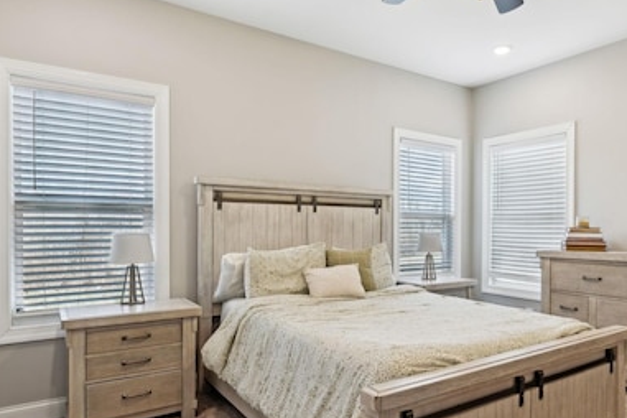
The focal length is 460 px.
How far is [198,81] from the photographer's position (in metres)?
3.75

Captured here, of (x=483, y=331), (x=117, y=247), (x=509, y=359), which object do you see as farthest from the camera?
(x=117, y=247)

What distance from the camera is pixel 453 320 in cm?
255

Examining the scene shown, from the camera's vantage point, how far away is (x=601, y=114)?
384 centimetres

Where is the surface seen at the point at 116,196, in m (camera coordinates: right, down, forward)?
(-1.35, -0.07, 3.44)

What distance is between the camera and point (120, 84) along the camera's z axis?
3464 millimetres

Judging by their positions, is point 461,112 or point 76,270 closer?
point 76,270

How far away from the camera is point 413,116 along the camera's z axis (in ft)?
15.8

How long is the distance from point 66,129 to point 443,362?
2.88 metres

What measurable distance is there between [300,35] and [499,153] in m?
2.44

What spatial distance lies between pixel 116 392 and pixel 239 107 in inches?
88.6

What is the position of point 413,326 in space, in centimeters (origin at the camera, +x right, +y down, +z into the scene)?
(56, 65, 242)

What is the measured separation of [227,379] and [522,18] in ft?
11.2

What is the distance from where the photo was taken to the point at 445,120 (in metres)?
5.01

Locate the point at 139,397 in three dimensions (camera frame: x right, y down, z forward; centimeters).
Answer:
(-104, 116, 291)

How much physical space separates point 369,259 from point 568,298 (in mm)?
1698

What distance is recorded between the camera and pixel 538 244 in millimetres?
4382

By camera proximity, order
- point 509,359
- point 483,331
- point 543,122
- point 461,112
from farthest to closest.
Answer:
point 461,112 > point 543,122 > point 483,331 > point 509,359

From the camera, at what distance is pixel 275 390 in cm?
236

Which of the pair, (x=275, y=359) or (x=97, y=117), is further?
(x=97, y=117)

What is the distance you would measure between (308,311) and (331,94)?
228 centimetres

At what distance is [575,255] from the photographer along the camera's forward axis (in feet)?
11.3

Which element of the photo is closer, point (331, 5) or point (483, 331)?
point (483, 331)
